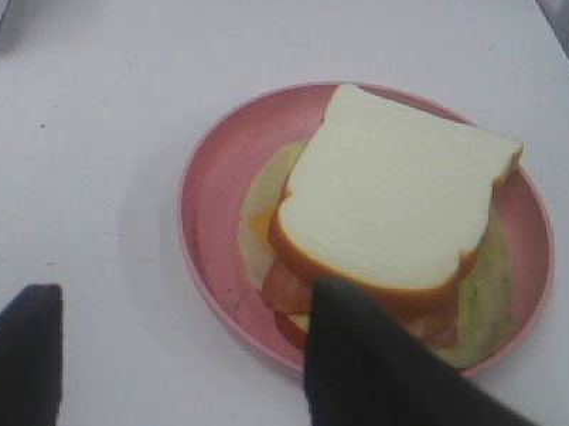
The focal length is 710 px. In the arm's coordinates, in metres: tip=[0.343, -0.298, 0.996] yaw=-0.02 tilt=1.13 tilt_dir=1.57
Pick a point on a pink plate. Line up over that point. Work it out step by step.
Pink plate: at (203, 204)
Going straight down, the gripper lands: below the picture
Gap right in the picture ≈ 0.013 m
Gap up in the picture ≈ 0.216 m
Picture right, in the arm's axes = (cos(yaw), sin(yaw)) = (cos(-0.02), sin(-0.02)) = (1.000, -0.020)
Picture up, in the arm's axes = (-sin(yaw), cos(yaw)) = (0.020, 1.000)
Move = gap right × picture right + gap up × picture up = 0.013 × (1.000, -0.020) + 0.216 × (0.020, 1.000) = (0.017, 0.216) m
Target = tip + move = (0.343, -0.298) + (0.017, 0.216) = (0.360, -0.082) m
Length of the move = √(0.017² + 0.216²) = 0.217 m
Lined up before moving (within 0.02 m)? 0.217 ≥ 0.02, so no
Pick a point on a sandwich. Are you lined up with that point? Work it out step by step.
Sandwich: at (388, 188)
Going straight down, the gripper lands: below the picture
Gap right in the picture ≈ 0.110 m
Gap up in the picture ≈ 0.185 m
Picture right, in the arm's axes = (cos(yaw), sin(yaw)) = (cos(-0.02), sin(-0.02)) = (1.000, -0.020)
Picture up, in the arm's axes = (-sin(yaw), cos(yaw)) = (0.020, 1.000)
Move = gap right × picture right + gap up × picture up = 0.110 × (1.000, -0.020) + 0.185 × (0.020, 1.000) = (0.114, 0.183) m
Target = tip + move = (0.343, -0.298) + (0.114, 0.183) = (0.457, -0.115) m
Length of the move = √(0.114² + 0.183²) = 0.216 m
Lined up (within 0.02 m)? 0.216 ≥ 0.02, so no
